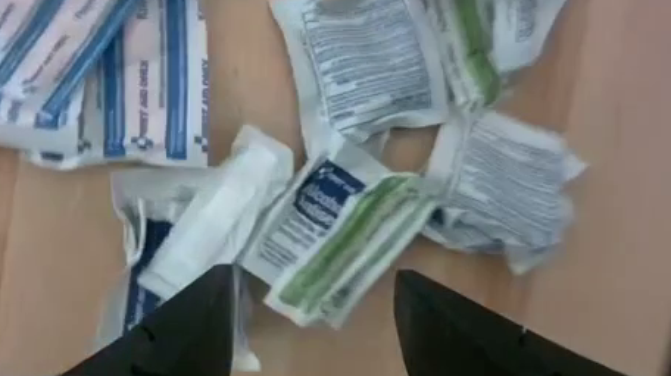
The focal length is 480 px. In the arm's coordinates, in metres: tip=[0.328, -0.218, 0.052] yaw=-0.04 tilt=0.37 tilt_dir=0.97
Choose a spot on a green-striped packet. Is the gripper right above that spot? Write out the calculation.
Green-striped packet: pixel (339, 231)
Spot straight below the gripper: (290, 267)
Gap right in the image ≈ 0.016 m
Gap up in the image ≈ 0.011 m
Image right, in the arm's axes = (cos(yaw), sin(yaw)) = (cos(-0.04), sin(-0.04)) = (0.999, -0.040)
Image up, in the arm's axes = (-sin(yaw), cos(yaw)) = (0.040, 0.999)
Move = gap right × image right + gap up × image up = 0.016 × (0.999, -0.040) + 0.011 × (0.040, 0.999) = (0.016, 0.010) m
New position = tip + move = (0.328, -0.218) + (0.016, 0.010) = (0.344, -0.208) m
Distance to move = √(0.016² + 0.010²) = 0.019 m
Lined up (within 0.02 m)? 0.019 < 0.02, so yes
